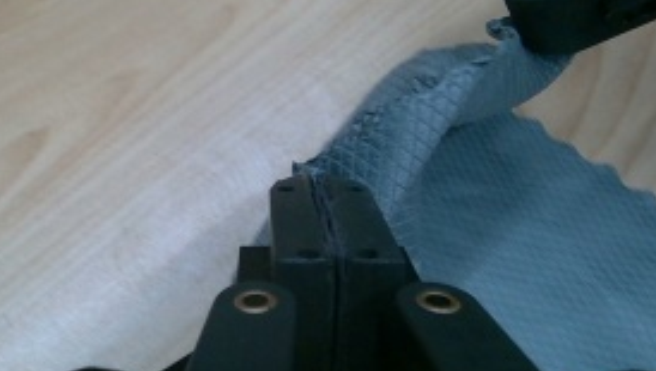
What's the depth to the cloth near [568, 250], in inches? 6.5
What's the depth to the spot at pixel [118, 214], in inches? 6.0
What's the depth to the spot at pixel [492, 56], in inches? 4.7
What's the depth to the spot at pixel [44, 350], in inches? 5.2
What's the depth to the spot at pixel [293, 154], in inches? 6.7
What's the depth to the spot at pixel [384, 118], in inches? 4.3
